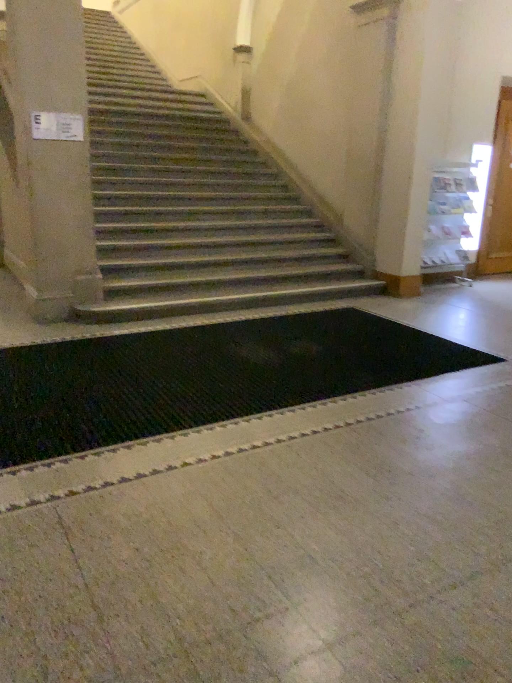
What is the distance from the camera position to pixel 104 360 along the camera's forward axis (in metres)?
4.21

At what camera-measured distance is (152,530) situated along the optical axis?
7.53 ft

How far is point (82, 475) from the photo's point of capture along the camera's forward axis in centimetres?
269

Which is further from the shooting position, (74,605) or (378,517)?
(378,517)

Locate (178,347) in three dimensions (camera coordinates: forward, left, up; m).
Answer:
(4.60, 0.62, -0.10)

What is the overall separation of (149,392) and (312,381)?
1.12 meters

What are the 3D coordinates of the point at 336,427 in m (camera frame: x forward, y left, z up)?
(3.28, -0.47, -0.54)

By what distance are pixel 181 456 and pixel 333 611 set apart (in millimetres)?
1215

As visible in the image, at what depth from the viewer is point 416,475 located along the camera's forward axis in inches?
109

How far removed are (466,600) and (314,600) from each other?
536 mm

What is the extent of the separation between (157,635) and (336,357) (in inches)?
114

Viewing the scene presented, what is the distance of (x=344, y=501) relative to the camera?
8.33ft

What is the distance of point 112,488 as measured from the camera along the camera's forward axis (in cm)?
259

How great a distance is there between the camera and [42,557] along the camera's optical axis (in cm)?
212

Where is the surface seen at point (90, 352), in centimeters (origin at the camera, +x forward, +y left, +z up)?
(437, 127, -14)

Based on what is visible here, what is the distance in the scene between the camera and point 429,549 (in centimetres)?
223

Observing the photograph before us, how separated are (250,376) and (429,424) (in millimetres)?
1277

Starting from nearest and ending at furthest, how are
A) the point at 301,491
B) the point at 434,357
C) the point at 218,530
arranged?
the point at 218,530
the point at 301,491
the point at 434,357

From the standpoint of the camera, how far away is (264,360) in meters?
4.34

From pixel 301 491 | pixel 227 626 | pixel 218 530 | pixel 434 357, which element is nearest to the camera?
pixel 227 626

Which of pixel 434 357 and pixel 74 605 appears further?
pixel 434 357

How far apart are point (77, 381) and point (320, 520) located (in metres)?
2.07
